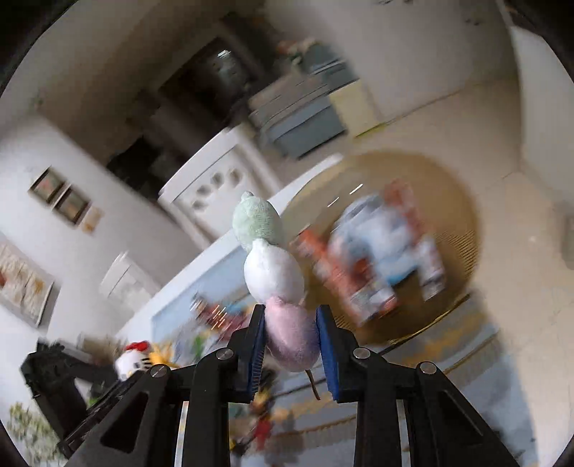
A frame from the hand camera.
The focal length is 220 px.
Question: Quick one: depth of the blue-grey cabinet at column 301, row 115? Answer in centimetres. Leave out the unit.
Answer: 160.2

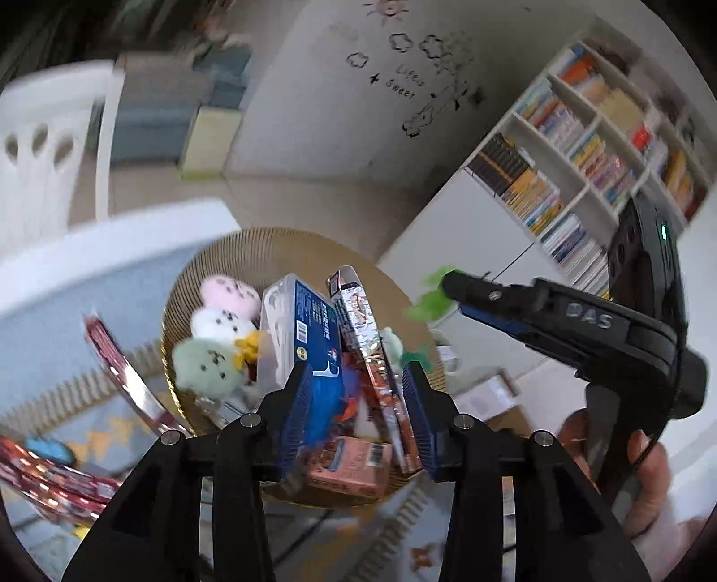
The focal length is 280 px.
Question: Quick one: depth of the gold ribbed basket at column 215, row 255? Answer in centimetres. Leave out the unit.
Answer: 21.6

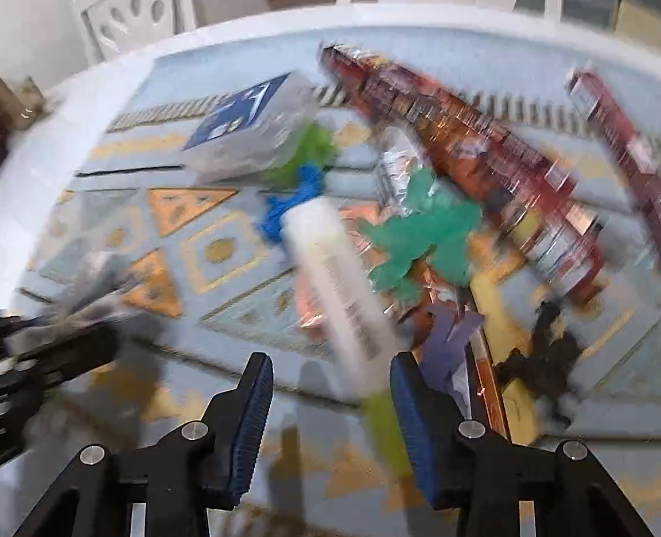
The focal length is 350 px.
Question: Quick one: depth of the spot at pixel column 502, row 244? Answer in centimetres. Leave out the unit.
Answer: 16.8

